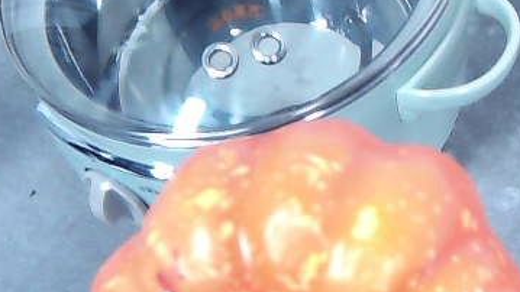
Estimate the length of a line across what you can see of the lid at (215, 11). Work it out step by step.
Real span: about 22.6 cm
Opposite edges: (0, 11), (442, 11)
Apparent span = 442 - 0 = 442 px
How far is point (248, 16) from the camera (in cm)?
45.8
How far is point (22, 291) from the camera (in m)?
0.424
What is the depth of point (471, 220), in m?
0.104
